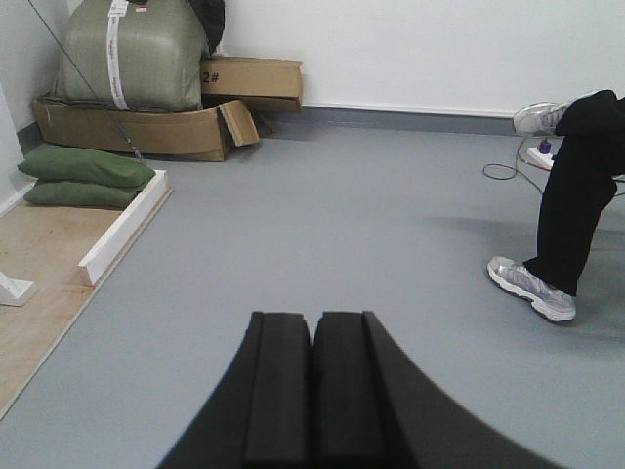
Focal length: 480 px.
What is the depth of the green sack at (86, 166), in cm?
192.0
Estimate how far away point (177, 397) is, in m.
1.191
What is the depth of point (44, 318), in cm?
139.3
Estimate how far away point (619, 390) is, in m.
1.242
